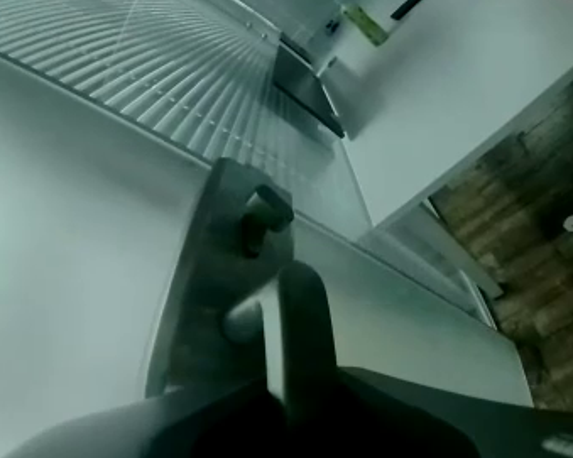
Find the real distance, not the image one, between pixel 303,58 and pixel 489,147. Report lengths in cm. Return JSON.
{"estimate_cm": 145.2}
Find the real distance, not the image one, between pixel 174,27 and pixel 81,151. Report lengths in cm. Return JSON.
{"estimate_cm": 58.6}
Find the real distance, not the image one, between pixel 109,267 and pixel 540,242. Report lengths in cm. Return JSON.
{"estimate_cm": 117.8}
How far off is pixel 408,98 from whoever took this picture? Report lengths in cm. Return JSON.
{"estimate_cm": 50.7}
